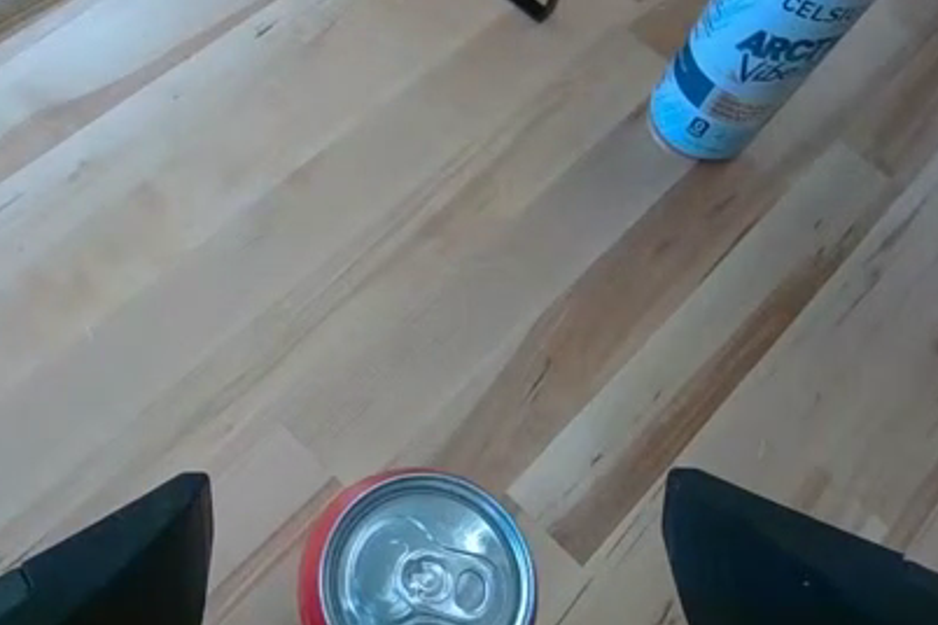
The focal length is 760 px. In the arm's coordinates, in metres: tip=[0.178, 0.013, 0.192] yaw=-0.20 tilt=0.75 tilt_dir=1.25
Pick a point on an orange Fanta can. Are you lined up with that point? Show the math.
Orange Fanta can: at (416, 588)
Going straight down, the gripper lands at: (378, 587)
Error right in the picture ~ 0.009 m
Error up in the picture ~ 0.000 m
Picture right, in the arm's axes = (cos(yaw), sin(yaw)) = (cos(-0.20), sin(-0.20)) = (0.980, -0.199)
Picture up, in the arm's axes = (-sin(yaw), cos(yaw)) = (0.199, 0.980)
Move = error right * picture right + error up * picture up = 0.009 * (0.980, -0.199) + 0.000 * (0.199, 0.980) = (0.009, -0.002) m
New position = tip + move = (0.178, 0.013) + (0.009, -0.002) = (0.187, 0.011) m
Length of the move = sqrt(0.009**2 + (-0.002)**2) = 0.009 m
Lined up (within 0.02 m)? 0.009 < 0.02, so yes
